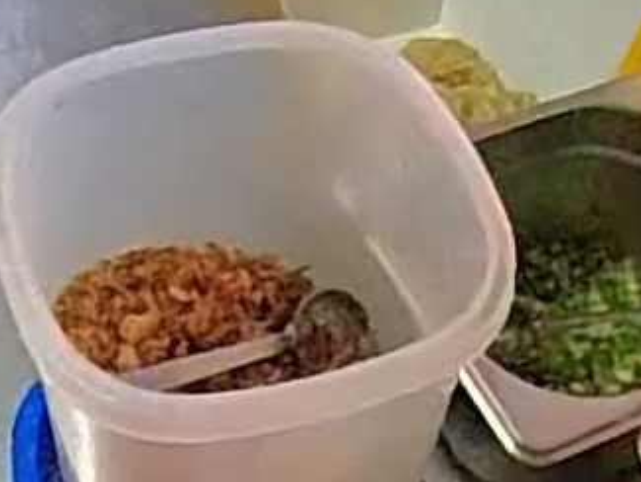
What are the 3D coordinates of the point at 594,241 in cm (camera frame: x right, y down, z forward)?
(13.5, 0.0, 66.5)

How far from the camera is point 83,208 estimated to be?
1.851ft

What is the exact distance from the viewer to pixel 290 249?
0.587 m

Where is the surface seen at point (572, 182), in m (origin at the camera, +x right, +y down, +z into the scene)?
(0.121, -0.028, 0.646)

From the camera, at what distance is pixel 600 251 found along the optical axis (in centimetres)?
66.8

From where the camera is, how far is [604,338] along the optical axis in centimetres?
65.1

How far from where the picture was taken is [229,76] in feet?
1.679

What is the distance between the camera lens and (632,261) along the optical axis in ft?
2.192

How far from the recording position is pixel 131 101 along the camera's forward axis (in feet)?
1.700

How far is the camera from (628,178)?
0.644 meters

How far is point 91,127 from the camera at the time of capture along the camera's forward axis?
0.530 meters

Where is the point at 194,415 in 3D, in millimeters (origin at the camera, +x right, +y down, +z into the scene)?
(-37, 51, 397)

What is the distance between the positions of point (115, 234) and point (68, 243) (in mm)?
22
